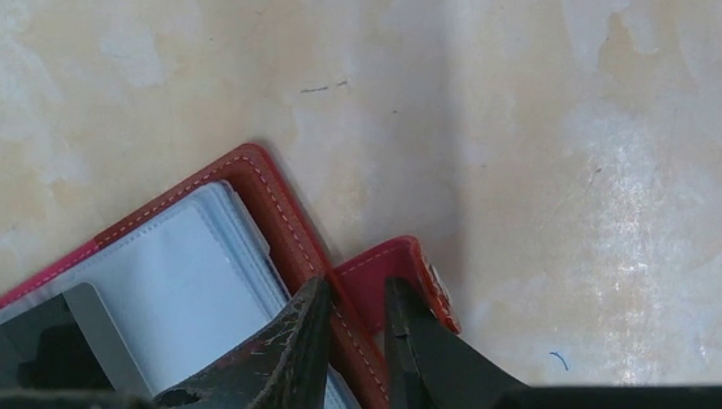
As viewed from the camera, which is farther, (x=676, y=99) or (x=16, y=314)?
(x=16, y=314)

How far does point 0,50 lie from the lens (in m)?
0.166

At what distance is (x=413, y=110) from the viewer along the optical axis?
5.70 inches

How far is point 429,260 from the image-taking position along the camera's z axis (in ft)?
0.493

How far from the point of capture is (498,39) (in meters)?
0.138

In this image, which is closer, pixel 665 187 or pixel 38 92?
pixel 665 187

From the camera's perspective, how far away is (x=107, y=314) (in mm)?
160

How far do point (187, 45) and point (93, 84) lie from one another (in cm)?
3.1

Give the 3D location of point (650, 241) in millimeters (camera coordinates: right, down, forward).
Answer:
(72, 9, 138)

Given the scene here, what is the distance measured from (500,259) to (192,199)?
3.24 inches

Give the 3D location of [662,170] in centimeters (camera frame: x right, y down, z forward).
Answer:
(7.3, -0.8, 13.5)

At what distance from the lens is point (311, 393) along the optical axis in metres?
0.120

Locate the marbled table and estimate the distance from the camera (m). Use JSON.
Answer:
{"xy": [667, 88], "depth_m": 0.132}

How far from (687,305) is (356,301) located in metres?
0.084

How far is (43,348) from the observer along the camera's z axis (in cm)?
16.5

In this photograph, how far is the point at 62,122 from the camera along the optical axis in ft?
0.544

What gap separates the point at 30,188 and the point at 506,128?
0.140 metres
